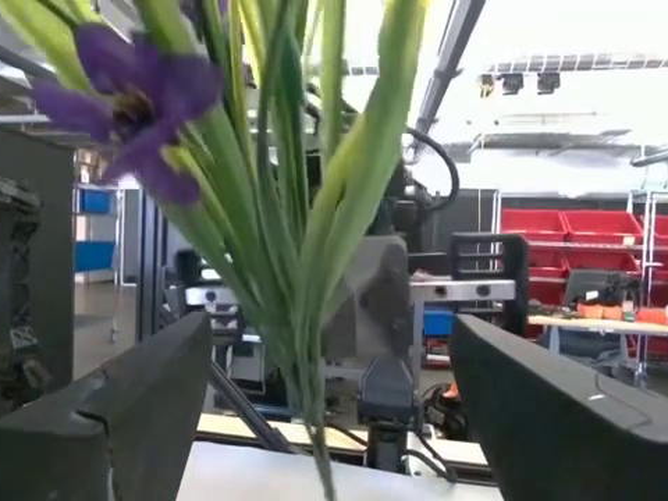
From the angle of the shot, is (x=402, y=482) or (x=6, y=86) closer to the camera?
(x=402, y=482)

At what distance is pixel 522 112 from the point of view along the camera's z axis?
4466mm

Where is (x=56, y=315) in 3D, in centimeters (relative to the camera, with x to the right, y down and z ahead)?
(-171.7, 40.1, 261.3)

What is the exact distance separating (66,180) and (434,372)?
10.311 feet

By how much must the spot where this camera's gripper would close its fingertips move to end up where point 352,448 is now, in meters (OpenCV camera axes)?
(0.027, 0.288, 0.588)

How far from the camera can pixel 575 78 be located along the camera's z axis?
412.9 centimetres

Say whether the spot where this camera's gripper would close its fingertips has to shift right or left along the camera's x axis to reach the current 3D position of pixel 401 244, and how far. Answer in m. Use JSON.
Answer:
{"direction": "right", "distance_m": 0.030}

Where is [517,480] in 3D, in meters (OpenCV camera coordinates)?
(0.033, 0.042, 0.084)

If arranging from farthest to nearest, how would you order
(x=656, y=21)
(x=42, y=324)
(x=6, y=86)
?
(x=6, y=86)
(x=656, y=21)
(x=42, y=324)

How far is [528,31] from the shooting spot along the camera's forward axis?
3.708m

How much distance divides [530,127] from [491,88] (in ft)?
1.800

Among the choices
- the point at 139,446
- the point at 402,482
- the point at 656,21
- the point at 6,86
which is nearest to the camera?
the point at 139,446

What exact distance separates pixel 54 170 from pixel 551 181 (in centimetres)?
419.3

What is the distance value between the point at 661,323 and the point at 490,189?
6.464ft

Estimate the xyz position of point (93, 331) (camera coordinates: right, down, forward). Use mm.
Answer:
(-2042, 693, 3626)

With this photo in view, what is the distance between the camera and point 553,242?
408.7 centimetres

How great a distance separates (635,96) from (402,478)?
478.3 centimetres

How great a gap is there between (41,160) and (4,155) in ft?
0.880

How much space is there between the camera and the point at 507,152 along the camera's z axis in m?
4.623

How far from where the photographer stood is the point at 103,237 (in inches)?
151.94

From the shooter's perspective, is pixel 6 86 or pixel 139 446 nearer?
pixel 139 446

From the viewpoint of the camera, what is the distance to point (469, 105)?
454.9 centimetres

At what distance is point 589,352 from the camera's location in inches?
145.84

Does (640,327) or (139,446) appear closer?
(139,446)

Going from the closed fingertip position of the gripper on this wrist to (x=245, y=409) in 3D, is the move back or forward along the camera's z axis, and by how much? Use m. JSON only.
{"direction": "forward", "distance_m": 0.553}

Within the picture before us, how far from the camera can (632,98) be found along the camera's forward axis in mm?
4293

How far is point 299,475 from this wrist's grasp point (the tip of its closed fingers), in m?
0.593
